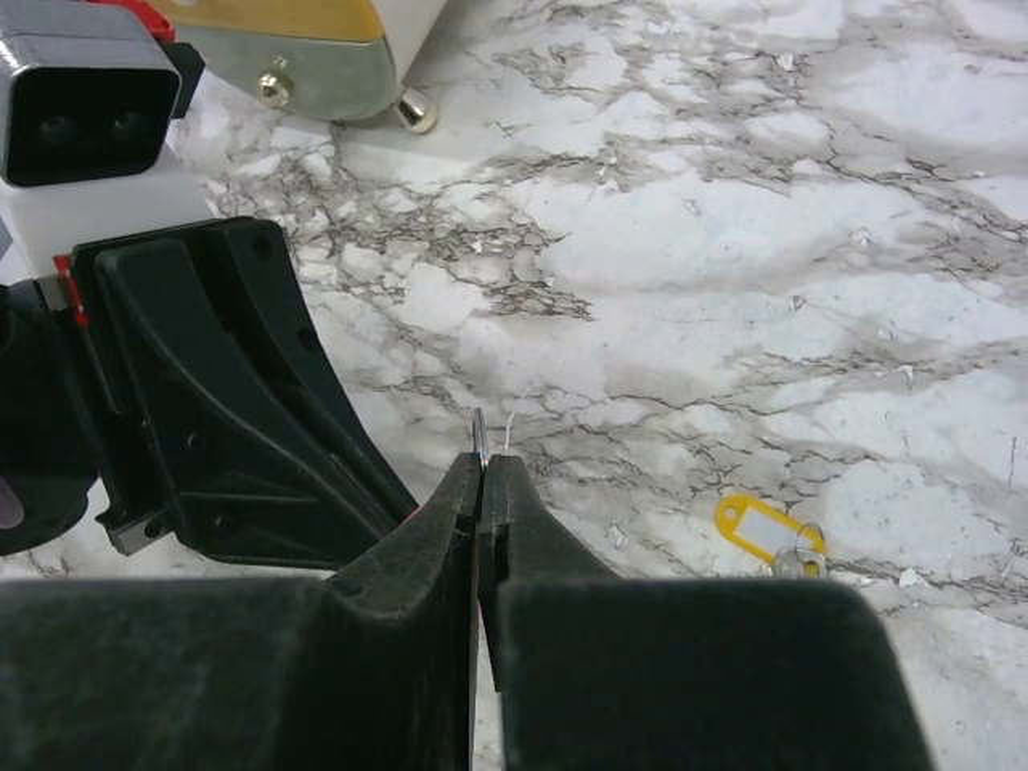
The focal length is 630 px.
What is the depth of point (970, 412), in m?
0.269
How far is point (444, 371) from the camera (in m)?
0.365
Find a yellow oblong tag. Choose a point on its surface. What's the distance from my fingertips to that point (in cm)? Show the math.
Where the fingertips would meet: pixel (488, 466), depth ~ 14.9 cm
Yellow oblong tag: pixel (758, 529), depth ~ 28.1 cm
Ahead = object depth - fingertip depth = 28.1 - 14.9 = 13.2 cm
Right of the fingertips ~ 11.5 cm
Down from the fingertips ~ 4.4 cm
Straight-line distance = sqrt(ahead**2 + right**2 + down**2) = sqrt(13.2**2 + 11.5**2 + 4.4**2) = 18.1 cm
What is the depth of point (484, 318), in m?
0.368
